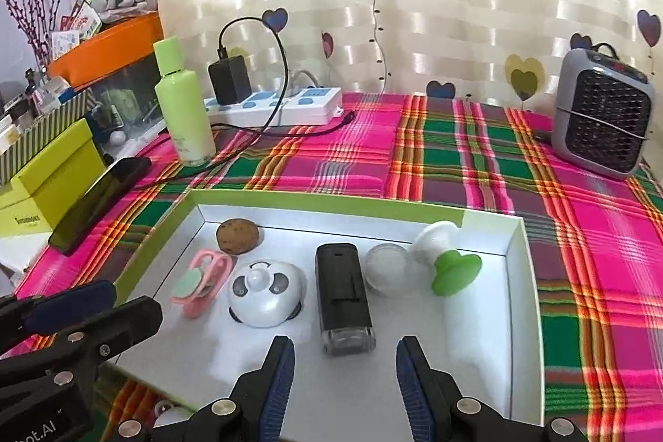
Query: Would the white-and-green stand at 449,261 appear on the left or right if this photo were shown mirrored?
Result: left
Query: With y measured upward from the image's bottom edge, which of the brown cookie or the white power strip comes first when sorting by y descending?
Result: the white power strip
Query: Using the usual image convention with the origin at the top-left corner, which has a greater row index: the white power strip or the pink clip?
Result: the pink clip
